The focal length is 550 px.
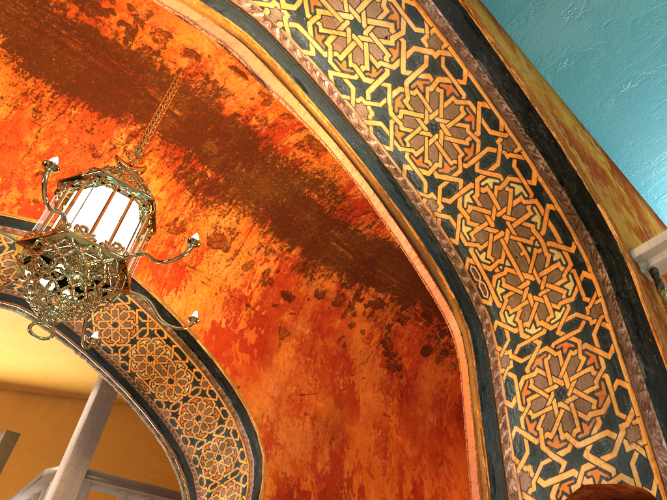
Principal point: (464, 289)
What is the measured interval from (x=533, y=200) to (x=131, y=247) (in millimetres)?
2146

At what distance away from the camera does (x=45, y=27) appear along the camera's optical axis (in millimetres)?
3798

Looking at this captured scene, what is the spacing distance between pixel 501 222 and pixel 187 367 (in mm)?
3003

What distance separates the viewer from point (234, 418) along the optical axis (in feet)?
15.0

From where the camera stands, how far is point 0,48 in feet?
12.3

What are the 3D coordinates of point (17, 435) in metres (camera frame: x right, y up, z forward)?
(-7.70, -2.51, 9.56)

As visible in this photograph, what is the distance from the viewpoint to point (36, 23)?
377cm

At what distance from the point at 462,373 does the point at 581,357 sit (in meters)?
0.84

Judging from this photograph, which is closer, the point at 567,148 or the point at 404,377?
the point at 567,148

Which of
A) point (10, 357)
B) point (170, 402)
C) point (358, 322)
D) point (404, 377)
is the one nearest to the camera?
point (170, 402)

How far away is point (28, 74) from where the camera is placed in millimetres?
3874

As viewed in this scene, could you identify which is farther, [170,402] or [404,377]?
[404,377]

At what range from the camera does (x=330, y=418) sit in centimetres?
508

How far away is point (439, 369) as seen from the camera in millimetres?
6485

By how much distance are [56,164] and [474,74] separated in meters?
2.02

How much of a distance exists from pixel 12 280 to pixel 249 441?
2.22m

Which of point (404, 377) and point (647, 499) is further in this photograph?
point (404, 377)

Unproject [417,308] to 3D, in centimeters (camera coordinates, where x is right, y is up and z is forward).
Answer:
(-54, -21, 614)

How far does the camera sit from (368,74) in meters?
3.21

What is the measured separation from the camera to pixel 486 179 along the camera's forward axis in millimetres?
3280

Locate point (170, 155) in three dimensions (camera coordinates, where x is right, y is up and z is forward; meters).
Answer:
(-2.41, 1.08, 4.47)

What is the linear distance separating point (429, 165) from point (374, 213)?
2.05m

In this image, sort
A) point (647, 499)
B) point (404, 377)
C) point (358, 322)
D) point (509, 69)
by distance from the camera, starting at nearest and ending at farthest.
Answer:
point (647, 499), point (509, 69), point (358, 322), point (404, 377)
